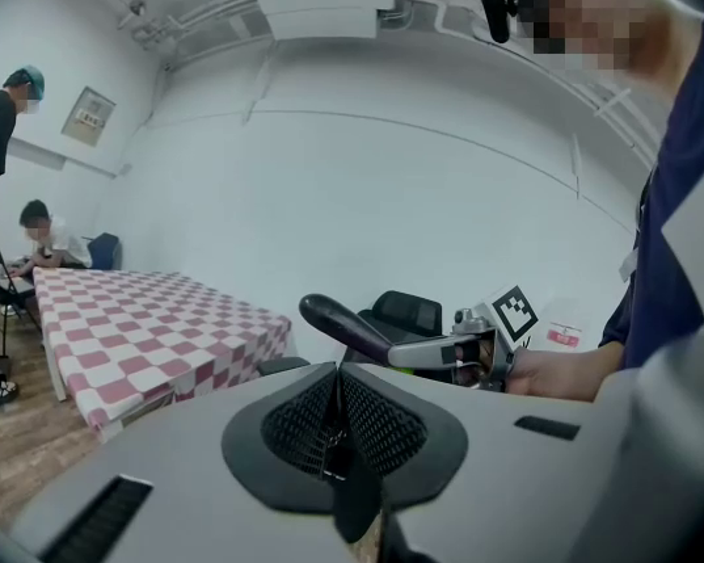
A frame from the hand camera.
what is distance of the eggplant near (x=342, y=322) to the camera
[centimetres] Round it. 24 centimetres from the camera.
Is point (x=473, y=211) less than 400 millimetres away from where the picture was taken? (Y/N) N
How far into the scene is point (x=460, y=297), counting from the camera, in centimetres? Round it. Estimated at 107 centimetres.
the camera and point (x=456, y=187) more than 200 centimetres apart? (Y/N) N
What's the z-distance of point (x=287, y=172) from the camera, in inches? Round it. I'd say 44 inches.
